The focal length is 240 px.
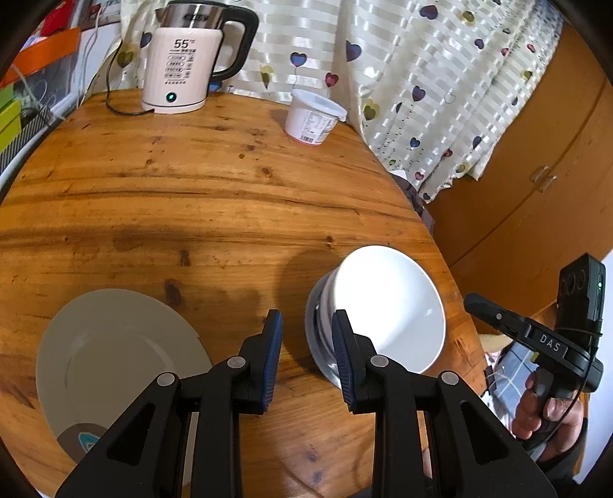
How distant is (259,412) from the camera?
0.07 metres

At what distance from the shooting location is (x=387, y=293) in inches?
8.25

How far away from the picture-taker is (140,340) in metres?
0.13

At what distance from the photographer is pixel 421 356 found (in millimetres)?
166

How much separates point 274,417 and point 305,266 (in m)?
0.16

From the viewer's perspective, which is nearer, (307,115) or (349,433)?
(349,433)

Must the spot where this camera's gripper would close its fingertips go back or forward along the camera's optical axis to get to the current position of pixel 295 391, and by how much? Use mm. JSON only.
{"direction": "forward", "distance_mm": 48}

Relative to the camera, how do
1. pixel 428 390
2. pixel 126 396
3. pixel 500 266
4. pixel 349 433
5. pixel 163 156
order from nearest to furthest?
pixel 428 390 → pixel 126 396 → pixel 349 433 → pixel 163 156 → pixel 500 266

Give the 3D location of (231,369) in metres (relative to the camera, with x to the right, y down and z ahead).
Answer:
(-0.026, 0.041, 0.075)

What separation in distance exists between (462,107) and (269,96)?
0.71 meters

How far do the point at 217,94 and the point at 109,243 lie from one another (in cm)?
48.0

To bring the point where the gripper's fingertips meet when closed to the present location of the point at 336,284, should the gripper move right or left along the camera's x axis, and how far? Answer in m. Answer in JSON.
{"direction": "right", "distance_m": 0.023}

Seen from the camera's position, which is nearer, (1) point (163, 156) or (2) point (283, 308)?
(2) point (283, 308)

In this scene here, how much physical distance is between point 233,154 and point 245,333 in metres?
0.27

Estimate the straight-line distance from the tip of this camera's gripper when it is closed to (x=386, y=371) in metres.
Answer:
0.07

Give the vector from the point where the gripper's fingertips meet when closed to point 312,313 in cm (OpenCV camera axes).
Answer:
(0.7, 1.0, 5.3)

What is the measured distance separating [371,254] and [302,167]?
0.24 m

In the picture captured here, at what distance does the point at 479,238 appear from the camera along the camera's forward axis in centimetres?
81.9

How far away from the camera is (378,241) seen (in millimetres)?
341

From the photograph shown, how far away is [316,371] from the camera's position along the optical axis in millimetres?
197

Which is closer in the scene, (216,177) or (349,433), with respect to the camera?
(349,433)

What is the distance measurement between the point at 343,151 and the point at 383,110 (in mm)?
317

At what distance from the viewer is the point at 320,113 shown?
375 mm

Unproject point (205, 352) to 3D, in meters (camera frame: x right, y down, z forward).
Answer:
(-0.067, 0.065, 0.140)

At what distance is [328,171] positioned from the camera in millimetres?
404

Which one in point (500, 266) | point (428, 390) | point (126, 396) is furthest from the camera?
point (500, 266)

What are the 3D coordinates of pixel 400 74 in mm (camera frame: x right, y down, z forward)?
(285, -542, 502)
